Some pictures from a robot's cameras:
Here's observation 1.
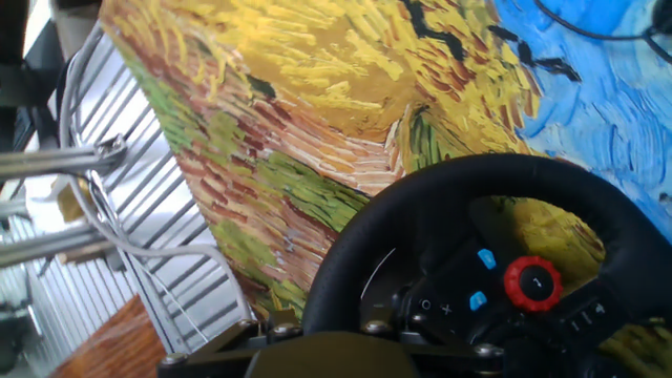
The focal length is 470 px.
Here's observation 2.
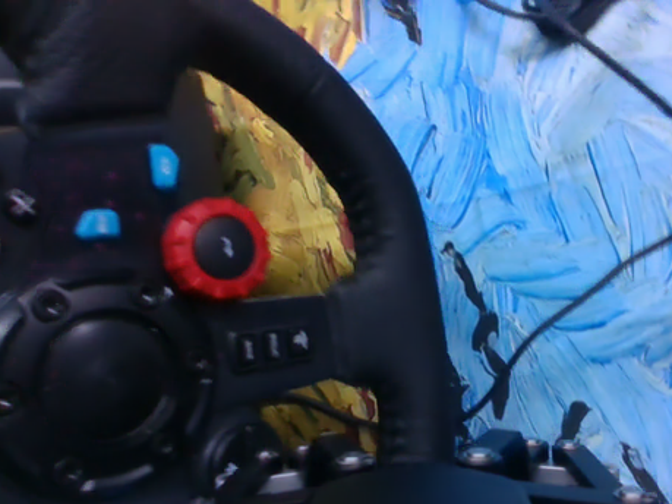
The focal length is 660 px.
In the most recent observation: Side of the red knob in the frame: left.
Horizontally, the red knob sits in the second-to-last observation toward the right.
